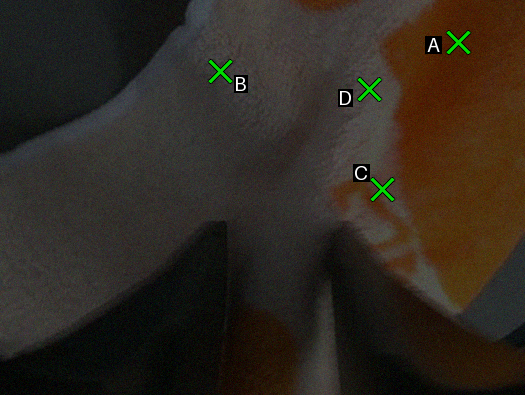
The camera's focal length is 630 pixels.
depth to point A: 0.149 metres.
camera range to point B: 0.144 metres.
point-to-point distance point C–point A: 0.040 metres.
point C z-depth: 0.150 metres.
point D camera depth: 0.144 metres.
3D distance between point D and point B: 0.035 metres.
